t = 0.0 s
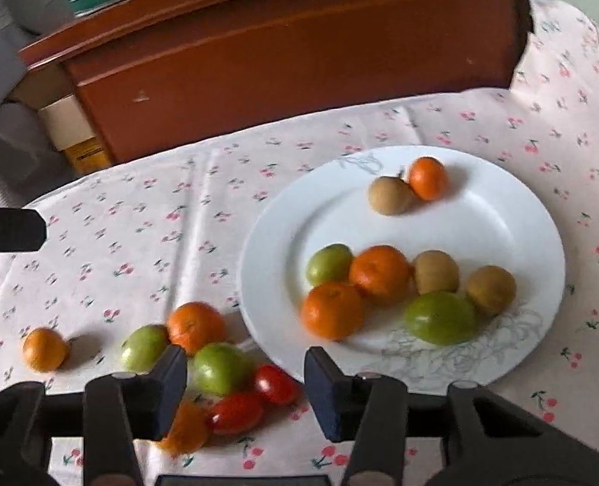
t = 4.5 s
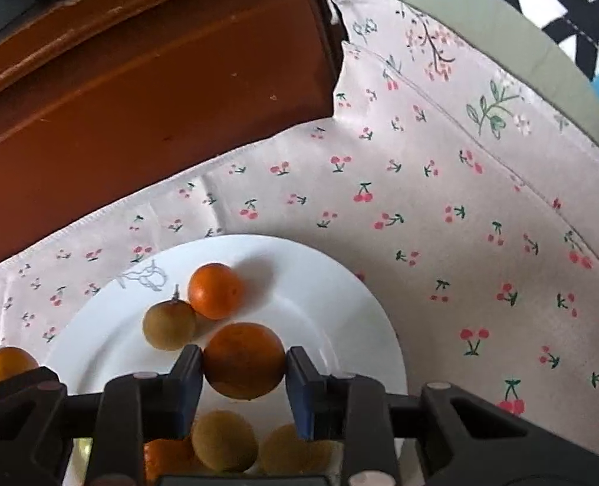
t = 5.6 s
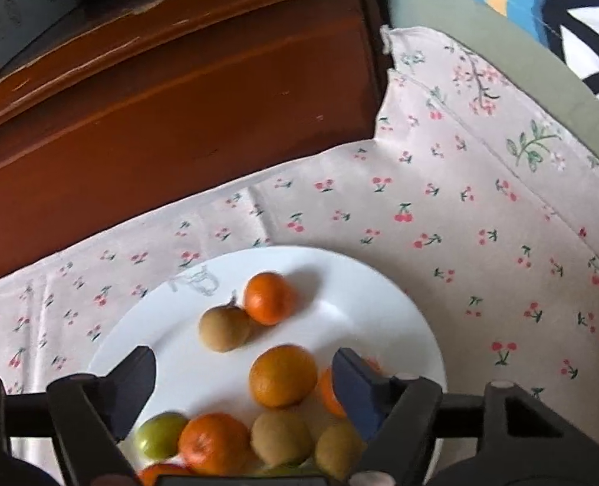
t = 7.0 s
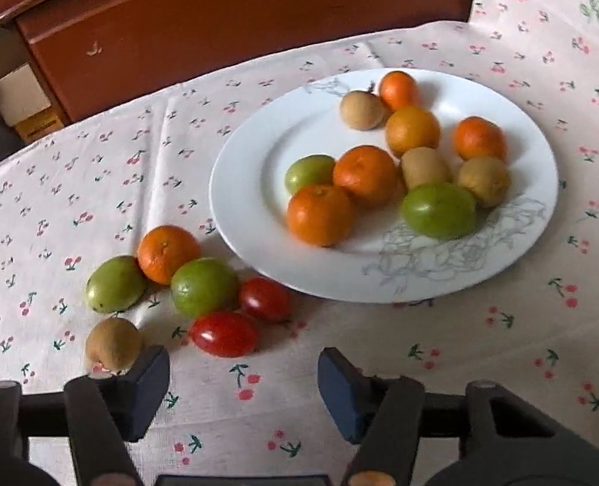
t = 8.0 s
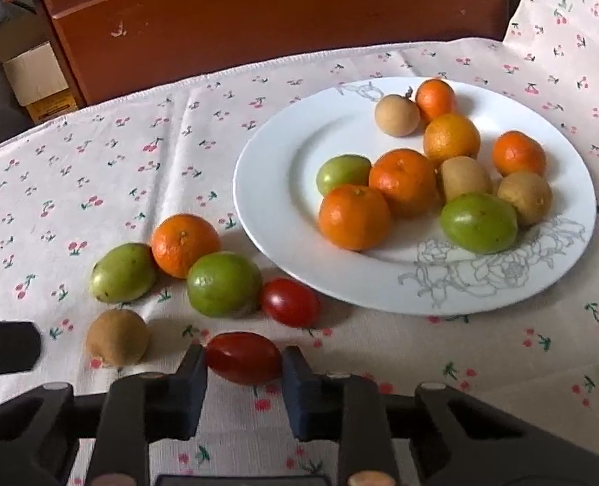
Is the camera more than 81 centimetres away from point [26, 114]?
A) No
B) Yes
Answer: A
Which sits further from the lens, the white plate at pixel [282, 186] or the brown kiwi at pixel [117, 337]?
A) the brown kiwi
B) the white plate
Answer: B
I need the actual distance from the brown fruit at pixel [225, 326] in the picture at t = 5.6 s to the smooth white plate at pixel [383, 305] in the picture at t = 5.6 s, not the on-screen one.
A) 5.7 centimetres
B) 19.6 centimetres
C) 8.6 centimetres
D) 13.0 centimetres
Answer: C
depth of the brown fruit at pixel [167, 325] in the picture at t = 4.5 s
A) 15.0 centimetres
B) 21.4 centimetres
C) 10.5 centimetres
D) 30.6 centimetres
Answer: B
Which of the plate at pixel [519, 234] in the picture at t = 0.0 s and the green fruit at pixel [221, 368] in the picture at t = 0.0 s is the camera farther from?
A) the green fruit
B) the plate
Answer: B
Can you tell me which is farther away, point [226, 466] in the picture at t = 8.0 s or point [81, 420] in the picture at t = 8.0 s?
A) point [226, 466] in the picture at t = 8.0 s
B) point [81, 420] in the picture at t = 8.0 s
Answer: A
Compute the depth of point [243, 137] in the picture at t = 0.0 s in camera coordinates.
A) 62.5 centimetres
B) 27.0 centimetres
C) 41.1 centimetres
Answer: C
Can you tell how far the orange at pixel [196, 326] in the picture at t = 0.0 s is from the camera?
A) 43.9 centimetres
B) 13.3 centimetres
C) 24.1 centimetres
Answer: C
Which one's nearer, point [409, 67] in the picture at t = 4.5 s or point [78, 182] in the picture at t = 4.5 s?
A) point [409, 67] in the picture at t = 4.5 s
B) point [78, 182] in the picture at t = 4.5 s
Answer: A
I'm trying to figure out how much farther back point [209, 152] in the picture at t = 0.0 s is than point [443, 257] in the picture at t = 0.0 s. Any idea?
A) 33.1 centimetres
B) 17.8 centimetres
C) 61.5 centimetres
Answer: B
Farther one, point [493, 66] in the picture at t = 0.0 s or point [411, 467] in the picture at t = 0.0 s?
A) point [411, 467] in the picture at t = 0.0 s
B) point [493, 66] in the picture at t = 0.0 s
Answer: B
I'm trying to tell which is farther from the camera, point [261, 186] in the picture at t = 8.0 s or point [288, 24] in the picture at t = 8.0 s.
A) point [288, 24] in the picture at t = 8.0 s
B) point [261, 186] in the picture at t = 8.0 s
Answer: A
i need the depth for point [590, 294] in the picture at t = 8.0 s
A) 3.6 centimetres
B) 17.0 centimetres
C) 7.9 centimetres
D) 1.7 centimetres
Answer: B
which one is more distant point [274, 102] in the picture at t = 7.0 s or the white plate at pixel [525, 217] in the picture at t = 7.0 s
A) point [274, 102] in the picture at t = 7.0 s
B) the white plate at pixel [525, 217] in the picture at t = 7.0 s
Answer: A
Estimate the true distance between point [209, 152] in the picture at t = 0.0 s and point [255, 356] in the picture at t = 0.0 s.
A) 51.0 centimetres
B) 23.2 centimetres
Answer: B
